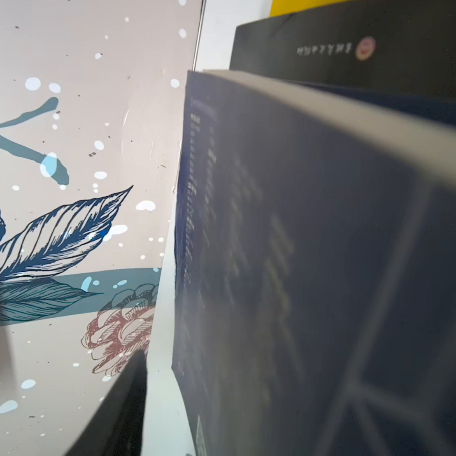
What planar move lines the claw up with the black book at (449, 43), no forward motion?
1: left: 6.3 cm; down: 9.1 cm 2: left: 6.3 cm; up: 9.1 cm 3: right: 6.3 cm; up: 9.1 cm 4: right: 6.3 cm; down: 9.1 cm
3
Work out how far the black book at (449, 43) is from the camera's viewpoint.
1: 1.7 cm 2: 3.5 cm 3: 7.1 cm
3
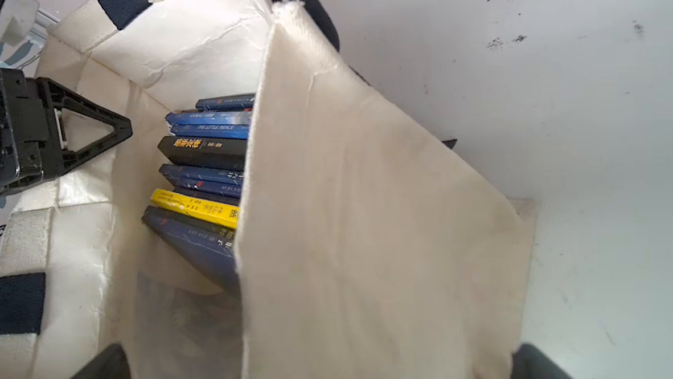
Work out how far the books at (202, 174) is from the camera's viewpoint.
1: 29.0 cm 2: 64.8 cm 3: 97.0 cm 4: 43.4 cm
1
